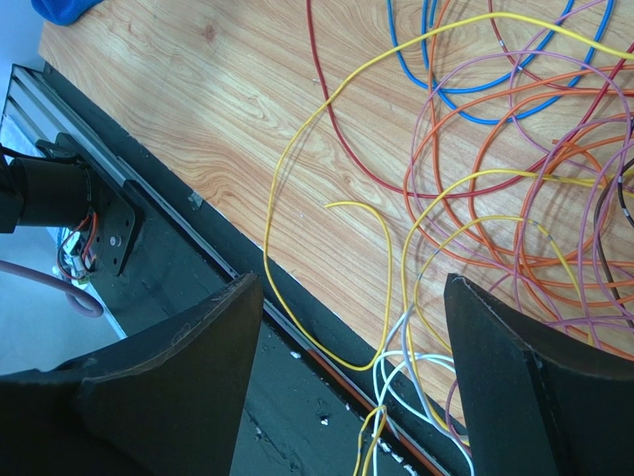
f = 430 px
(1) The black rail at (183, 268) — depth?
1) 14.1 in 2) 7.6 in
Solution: 1)
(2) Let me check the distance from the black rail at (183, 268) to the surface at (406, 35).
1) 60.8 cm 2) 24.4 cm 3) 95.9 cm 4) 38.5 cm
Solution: 2)
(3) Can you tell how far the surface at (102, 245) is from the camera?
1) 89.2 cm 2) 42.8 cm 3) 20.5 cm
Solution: 2)
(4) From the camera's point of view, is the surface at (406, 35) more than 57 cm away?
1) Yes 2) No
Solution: 2)
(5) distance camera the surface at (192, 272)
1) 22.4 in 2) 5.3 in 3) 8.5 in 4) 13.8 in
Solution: 4)
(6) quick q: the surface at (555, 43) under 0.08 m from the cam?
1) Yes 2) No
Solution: 2)
